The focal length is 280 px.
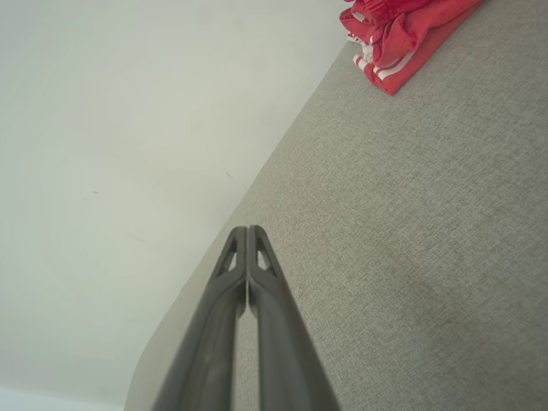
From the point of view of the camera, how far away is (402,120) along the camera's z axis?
0.253 m

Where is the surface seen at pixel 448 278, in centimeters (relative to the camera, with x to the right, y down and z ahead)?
(9.7, 4.1, 15.7)

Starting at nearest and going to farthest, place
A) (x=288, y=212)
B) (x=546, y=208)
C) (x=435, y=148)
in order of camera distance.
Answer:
1. (x=546, y=208)
2. (x=435, y=148)
3. (x=288, y=212)

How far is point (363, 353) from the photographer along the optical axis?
174mm

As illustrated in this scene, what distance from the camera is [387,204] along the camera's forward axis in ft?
0.724

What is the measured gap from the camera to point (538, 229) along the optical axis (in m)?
0.135

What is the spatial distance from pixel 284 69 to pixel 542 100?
46.3cm

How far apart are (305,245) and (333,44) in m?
0.456

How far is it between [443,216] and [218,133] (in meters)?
0.471

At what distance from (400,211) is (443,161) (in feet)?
0.140

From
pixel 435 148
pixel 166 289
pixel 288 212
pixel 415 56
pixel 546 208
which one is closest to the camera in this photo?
pixel 546 208

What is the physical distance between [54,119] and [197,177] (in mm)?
270

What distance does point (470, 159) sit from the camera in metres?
0.181

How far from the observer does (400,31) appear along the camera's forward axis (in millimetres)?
262

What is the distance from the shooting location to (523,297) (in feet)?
0.420

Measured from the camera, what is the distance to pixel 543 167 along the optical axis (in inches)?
5.73

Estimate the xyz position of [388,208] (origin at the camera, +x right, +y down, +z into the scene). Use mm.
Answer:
(87, 2, 218)

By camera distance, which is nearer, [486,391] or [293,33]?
[486,391]

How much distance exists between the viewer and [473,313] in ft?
0.461

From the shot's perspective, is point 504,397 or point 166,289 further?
point 166,289

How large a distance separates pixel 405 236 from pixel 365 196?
65 mm

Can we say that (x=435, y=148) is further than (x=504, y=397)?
Yes

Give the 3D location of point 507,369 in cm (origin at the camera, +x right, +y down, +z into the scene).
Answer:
(10.5, 7.3, 12.0)
